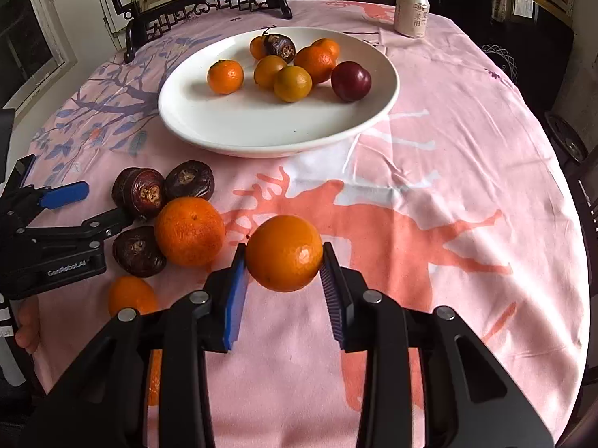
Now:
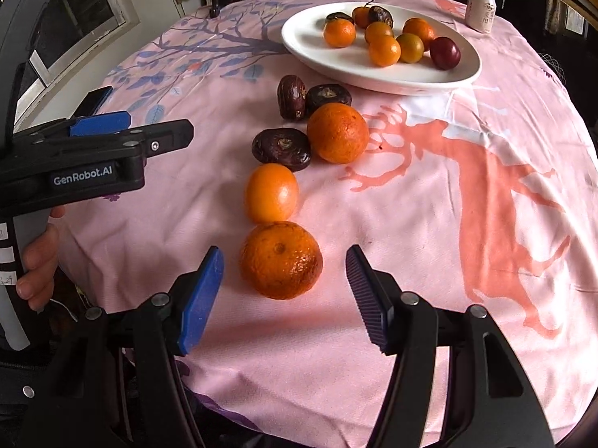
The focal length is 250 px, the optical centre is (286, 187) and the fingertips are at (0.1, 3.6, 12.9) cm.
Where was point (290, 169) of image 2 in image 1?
[143, 276]
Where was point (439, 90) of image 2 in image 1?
[326, 145]
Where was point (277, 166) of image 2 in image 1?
[127, 278]
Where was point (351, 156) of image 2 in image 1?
[197, 262]
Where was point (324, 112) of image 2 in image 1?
[161, 218]
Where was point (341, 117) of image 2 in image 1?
[175, 223]
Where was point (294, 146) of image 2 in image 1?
[146, 249]
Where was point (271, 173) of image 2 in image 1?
[118, 292]
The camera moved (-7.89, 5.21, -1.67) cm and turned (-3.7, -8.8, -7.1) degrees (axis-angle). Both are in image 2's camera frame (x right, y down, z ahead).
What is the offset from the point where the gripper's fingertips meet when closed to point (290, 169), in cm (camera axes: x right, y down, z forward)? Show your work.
Match in image 1: (143, 276)
Lens distortion: too large to triangulate
Depth ≈ 17.3 cm
Right of the camera = (x - centre x) · depth / focal length = (290 - 286) · 17.3 / 250 = 0.3 cm
Down from the camera = (y - centre y) · depth / focal length = (169 - 187) · 17.3 / 250 = -1.2 cm
Offset = (right, down, depth) - fingertips = (0.3, -1.2, 17.3) - (0.1, 3.6, 12.9) = (0.2, -4.8, 4.4) cm
Is that point where the fingertips would close? no
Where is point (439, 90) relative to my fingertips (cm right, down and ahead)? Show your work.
Match in image 1: (326, 145)
Lens distortion: too large to triangulate
Depth ≈ 18.5 cm
Right of the camera ≈ 14.0 cm
Down from the camera ≈ -8.9 cm
Offset = (right, down, depth) - fingertips = (14.0, -8.9, 18.5) - (0.1, 3.6, 12.9) = (13.9, -12.5, 5.6) cm
Is that point where the fingertips would close? no
